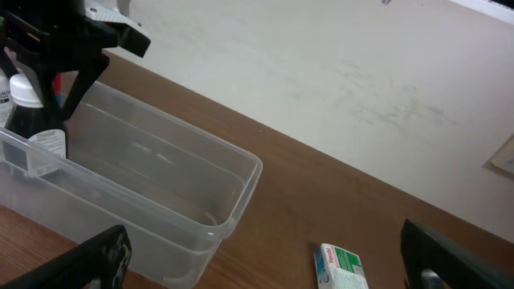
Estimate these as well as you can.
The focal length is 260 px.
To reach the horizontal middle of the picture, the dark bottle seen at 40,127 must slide right.
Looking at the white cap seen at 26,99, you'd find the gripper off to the right in this shot.
